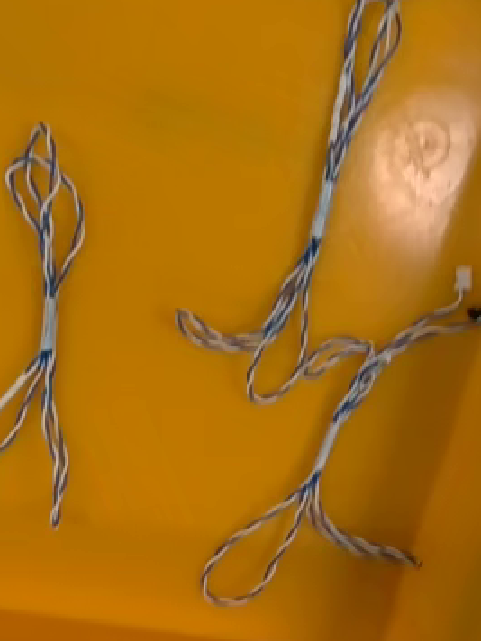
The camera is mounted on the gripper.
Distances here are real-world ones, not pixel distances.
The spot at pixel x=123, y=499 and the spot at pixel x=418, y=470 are 12.0 centimetres apart.
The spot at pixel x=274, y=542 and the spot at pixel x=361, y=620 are 5.6 centimetres apart.
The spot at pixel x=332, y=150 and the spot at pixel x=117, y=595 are 19.0 centimetres apart.
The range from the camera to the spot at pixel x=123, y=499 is 27.2 centimetres.
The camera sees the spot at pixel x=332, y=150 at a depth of 26.2 centimetres.
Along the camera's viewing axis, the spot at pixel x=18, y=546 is 26.7 centimetres out.
